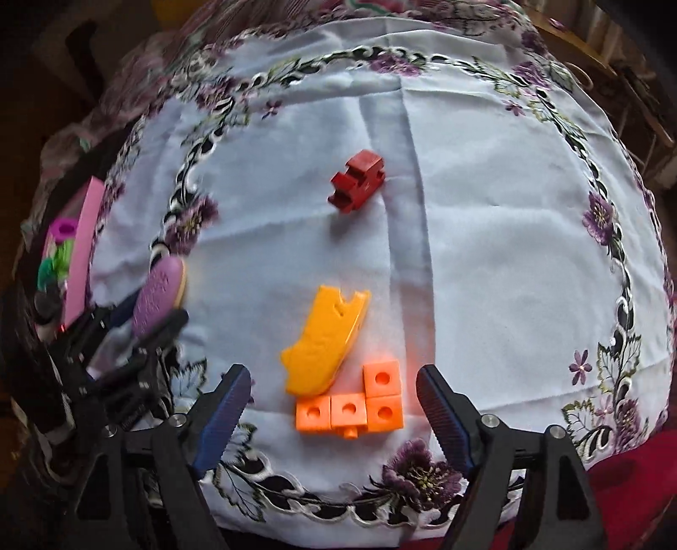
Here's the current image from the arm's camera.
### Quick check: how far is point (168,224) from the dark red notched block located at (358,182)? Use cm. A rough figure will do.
Approx. 18 cm

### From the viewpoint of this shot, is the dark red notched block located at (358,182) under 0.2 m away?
Yes

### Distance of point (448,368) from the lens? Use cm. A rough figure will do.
Approx. 15 cm

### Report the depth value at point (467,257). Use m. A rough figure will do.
Approx. 0.16 m

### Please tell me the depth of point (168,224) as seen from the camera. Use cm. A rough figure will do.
Approx. 21 cm

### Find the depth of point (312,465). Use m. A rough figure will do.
Approx. 0.15 m

